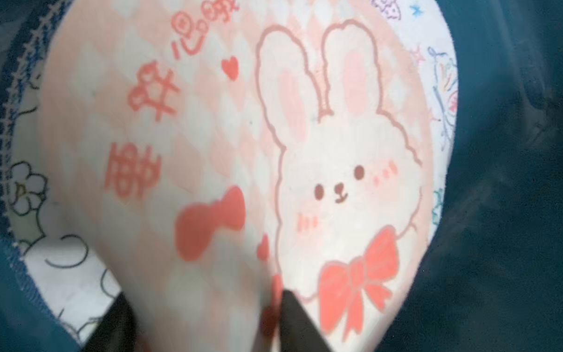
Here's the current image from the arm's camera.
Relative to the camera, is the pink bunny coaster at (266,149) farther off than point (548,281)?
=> No.
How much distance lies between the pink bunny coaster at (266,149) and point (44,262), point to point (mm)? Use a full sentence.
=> Point (44,262) lies at a distance from the pink bunny coaster at (266,149) of about 84 mm.
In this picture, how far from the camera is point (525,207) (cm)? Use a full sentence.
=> Seen from the camera, point (525,207) lies at a depth of 22.3 cm.
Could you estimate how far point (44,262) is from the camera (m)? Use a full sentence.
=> Point (44,262) is at a depth of 0.097 m.
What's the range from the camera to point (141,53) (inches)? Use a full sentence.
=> Point (141,53) appears at a camera distance of 3.0 in.
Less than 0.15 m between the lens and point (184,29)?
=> Yes.
